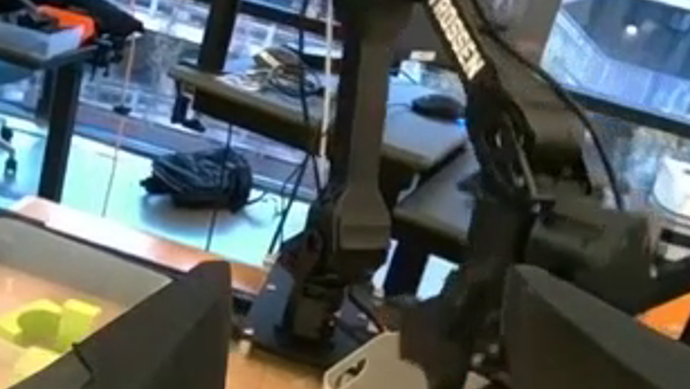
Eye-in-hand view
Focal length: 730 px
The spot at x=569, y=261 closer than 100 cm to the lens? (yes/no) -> yes
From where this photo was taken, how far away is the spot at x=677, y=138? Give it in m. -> I'd say 3.521 m.
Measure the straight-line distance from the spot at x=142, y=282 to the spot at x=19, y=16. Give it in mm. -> roughly 1619 mm
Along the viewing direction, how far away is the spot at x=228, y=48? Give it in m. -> Close to 1.274 m.
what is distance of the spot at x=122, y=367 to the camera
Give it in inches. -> The camera is 2.8 in from the spot at x=122, y=367.
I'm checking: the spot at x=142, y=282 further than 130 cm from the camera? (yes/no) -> no
